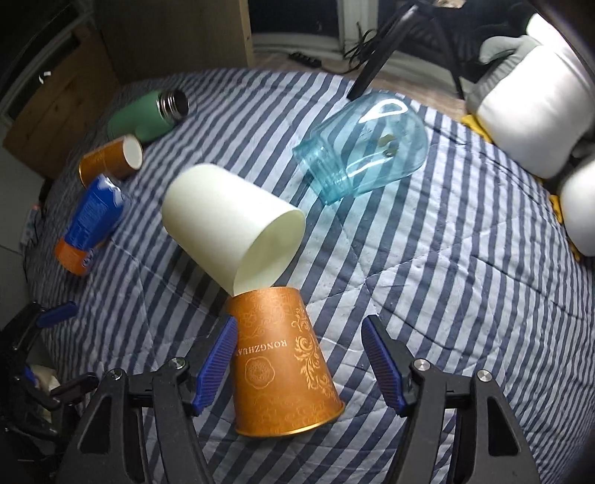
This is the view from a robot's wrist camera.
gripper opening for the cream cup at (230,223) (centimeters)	6.6
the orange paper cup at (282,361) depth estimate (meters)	0.115
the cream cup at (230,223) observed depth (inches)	5.0
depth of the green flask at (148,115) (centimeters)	21.7
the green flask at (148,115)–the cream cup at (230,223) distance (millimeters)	255
